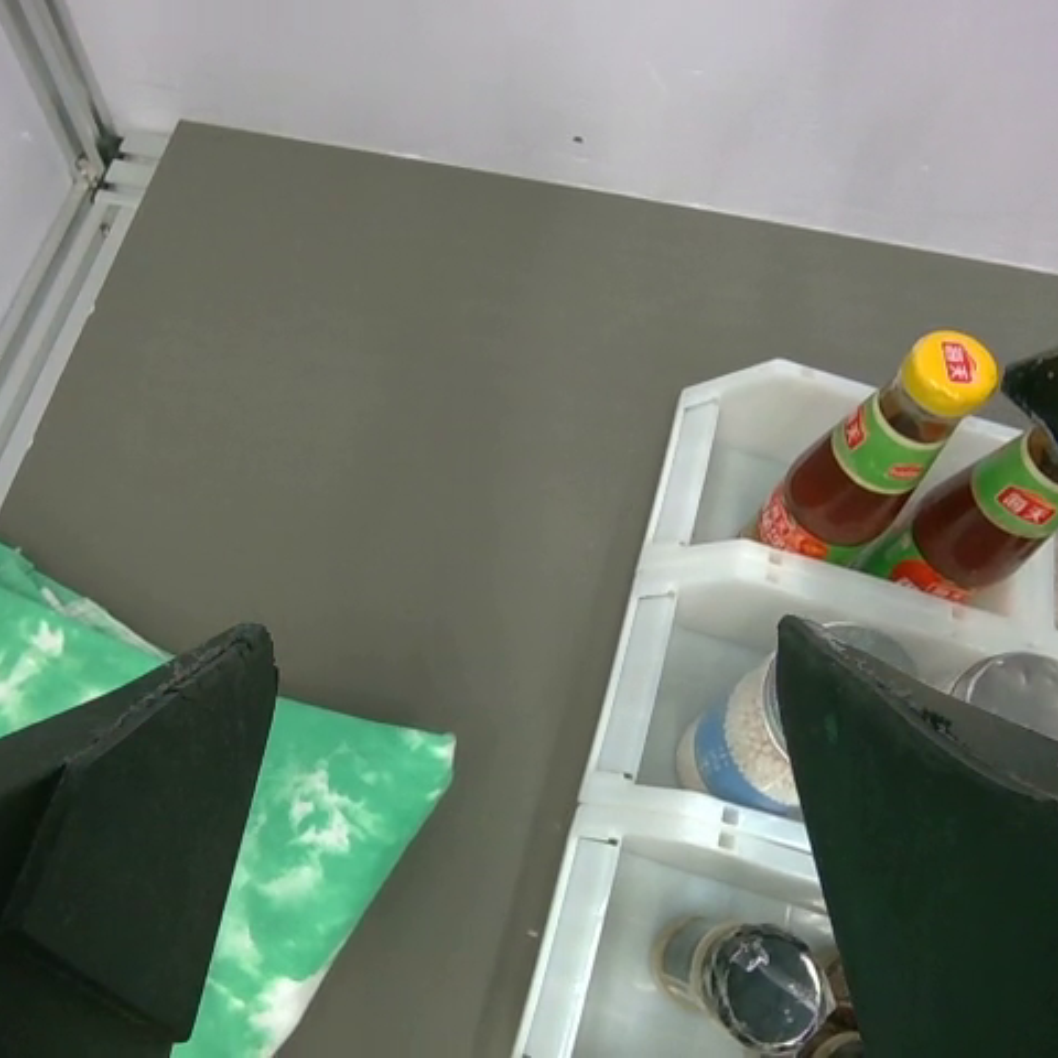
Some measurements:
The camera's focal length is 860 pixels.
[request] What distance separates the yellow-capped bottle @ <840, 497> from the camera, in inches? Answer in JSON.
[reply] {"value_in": 15.0}
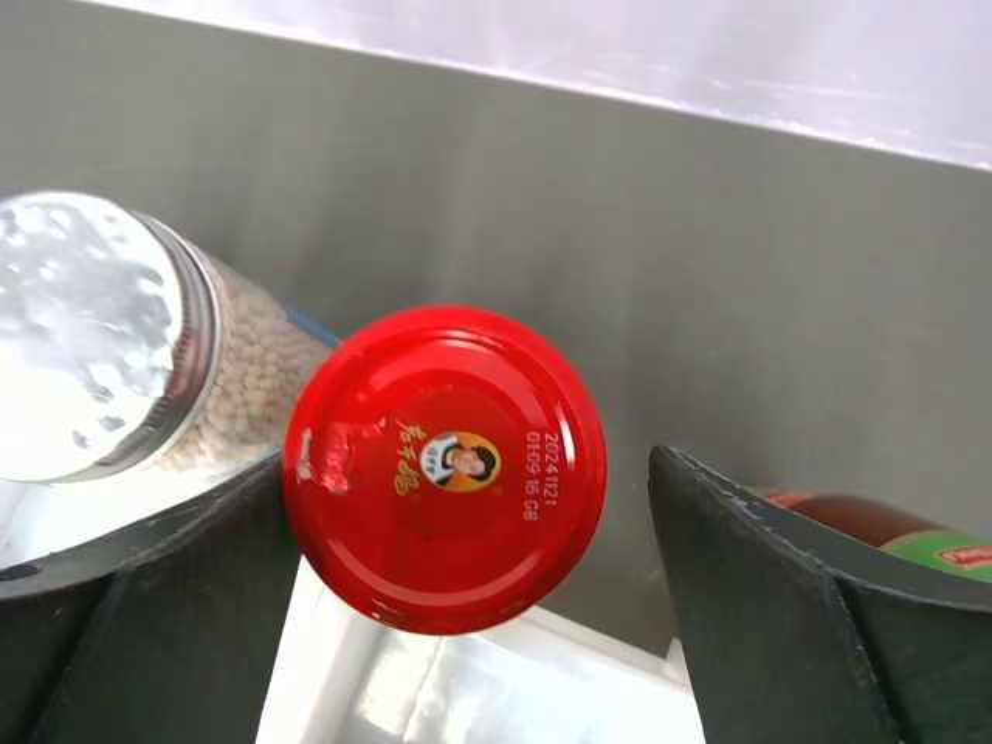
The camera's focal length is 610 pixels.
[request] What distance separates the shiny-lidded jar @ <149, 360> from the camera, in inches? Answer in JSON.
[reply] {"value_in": 4.4}
